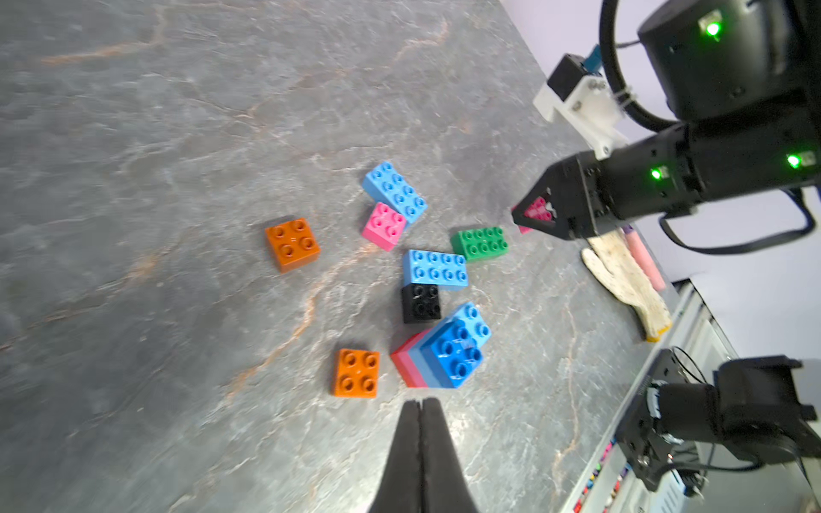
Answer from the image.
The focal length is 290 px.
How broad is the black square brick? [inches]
Maybe 1.4 inches.
